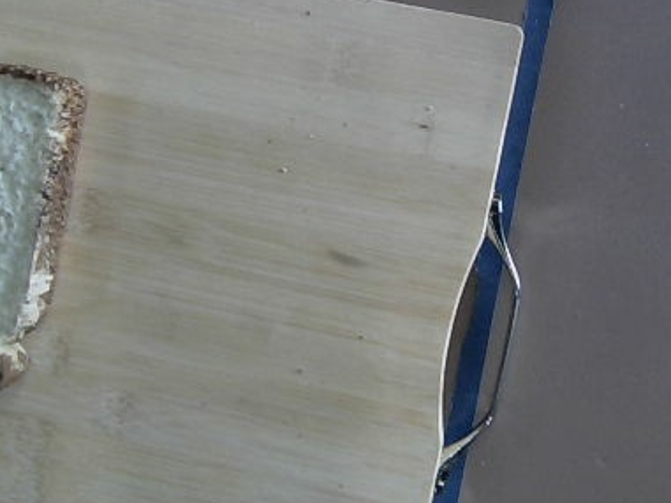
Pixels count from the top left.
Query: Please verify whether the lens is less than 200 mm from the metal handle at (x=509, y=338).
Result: no
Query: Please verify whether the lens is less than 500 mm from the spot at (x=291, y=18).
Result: yes
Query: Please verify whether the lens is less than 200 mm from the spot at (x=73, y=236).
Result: no
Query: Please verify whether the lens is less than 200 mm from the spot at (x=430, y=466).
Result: no
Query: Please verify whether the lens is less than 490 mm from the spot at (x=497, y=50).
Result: yes
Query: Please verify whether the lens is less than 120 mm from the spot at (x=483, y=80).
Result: no
